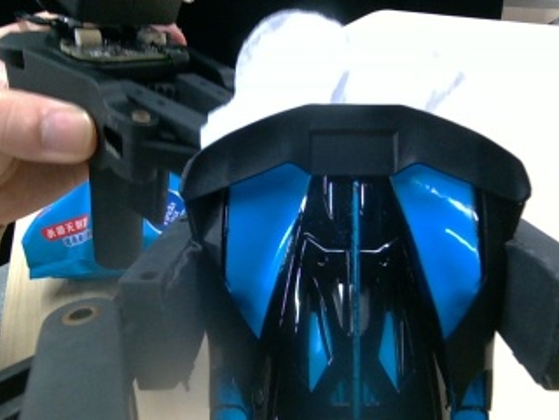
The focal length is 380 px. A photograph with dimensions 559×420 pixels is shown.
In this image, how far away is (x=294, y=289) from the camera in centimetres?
7.3

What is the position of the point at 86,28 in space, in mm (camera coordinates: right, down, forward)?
(-66, -62, 135)

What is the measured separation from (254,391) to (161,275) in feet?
0.106

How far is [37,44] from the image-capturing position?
0.134 meters

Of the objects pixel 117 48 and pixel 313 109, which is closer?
pixel 313 109

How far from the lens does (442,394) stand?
0.072 m

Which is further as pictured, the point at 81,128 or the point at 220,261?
the point at 81,128

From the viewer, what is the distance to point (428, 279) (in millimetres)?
70

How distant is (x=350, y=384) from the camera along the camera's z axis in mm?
72

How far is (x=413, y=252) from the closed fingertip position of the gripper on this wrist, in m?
0.042

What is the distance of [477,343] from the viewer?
0.071 meters

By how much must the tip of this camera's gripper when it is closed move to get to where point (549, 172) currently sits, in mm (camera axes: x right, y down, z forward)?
(165, -32, 130)

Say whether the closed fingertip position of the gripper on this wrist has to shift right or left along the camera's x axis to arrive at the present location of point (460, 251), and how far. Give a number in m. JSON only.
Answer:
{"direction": "right", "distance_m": 0.017}

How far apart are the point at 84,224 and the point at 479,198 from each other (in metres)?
0.290

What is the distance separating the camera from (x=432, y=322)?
7.1 centimetres

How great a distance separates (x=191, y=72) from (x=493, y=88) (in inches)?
11.83

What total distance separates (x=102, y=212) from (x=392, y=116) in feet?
0.513

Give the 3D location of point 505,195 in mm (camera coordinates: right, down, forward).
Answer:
(42, -3, 67)

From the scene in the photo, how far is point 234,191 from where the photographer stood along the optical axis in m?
0.072

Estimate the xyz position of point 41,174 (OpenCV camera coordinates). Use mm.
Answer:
(-110, -17, 184)

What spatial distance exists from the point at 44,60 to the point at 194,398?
17.4cm

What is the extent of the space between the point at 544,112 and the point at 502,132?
40 mm

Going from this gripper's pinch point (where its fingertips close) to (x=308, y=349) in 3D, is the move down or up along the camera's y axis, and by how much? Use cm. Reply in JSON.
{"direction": "down", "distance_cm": 2.1}

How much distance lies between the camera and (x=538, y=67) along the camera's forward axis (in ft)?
1.114

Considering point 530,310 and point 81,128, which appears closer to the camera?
point 530,310
